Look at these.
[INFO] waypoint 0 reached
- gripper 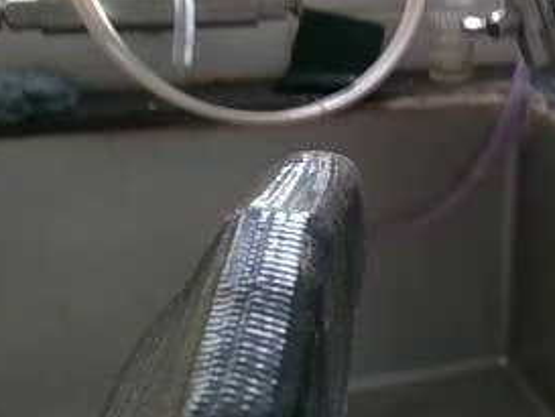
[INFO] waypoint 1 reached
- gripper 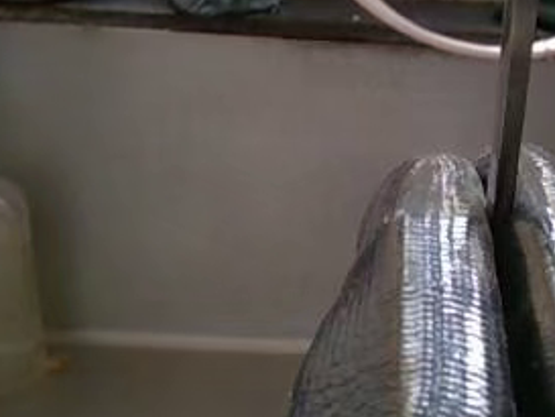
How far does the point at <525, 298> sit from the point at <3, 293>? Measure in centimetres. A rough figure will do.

48

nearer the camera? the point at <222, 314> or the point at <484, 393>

point at <484, 393>

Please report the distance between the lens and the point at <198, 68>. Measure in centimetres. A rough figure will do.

48

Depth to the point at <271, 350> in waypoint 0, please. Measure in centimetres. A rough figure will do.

6

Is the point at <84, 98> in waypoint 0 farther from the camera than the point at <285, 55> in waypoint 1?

Yes

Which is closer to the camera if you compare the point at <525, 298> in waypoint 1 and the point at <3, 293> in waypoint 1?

point at <525, 298> in waypoint 1

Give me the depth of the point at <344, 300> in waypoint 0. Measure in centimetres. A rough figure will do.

9

